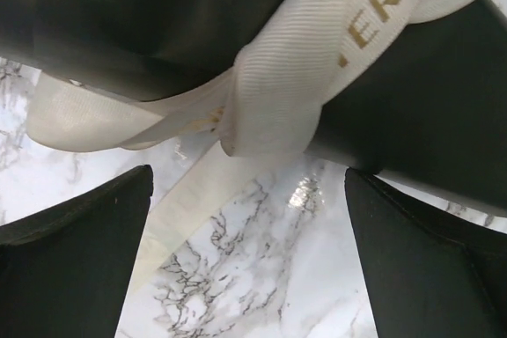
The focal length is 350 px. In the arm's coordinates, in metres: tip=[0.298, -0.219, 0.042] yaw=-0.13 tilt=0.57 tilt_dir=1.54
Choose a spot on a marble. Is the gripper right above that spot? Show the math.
Marble: at (270, 269)
Spot straight below the gripper: (252, 152)
Error right in the image: about 0.009 m
Error up in the image: about -0.074 m
Image right, in the arm's axes = (cos(yaw), sin(yaw)) = (cos(-0.13), sin(-0.13)) = (0.992, -0.130)
Image up, in the arm's axes = (-sin(yaw), cos(yaw)) = (0.130, 0.992)
Move = error right * image right + error up * image up = 0.009 * (0.992, -0.130) + (-0.074) * (0.130, 0.992) = (-0.001, -0.075) m
Target = tip + move = (0.298, -0.219) + (-0.001, -0.075) = (0.297, -0.294) m
Length of the move = sqrt((-0.001)^2 + (-0.075)^2) = 0.075 m
Lined up (within 0.02 m)? 0.075 >= 0.02, so no
